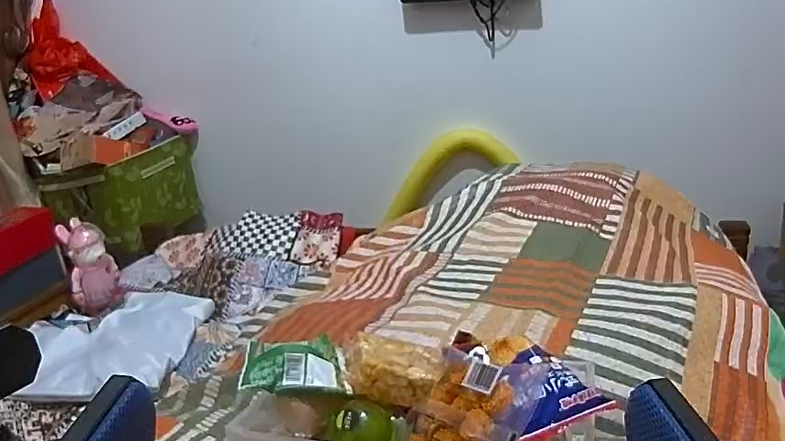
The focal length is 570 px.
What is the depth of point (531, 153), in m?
1.682
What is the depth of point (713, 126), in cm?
148.0
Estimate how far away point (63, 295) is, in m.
1.186
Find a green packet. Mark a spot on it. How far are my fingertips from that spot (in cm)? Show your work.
Where the fingertips would meet: pixel (391, 385), depth ≈ 12.9 cm
Green packet: pixel (309, 366), depth ≈ 39.4 cm
Ahead = object depth - fingertip depth = 39.4 - 12.9 = 26.5 cm
Right of the fingertips ≈ -5.6 cm
Down from the fingertips ≈ 6.2 cm
Straight-line distance = √(ahead² + right² + down²) = √(26.5² + (-5.6)² + 6.2²) = 27.8 cm
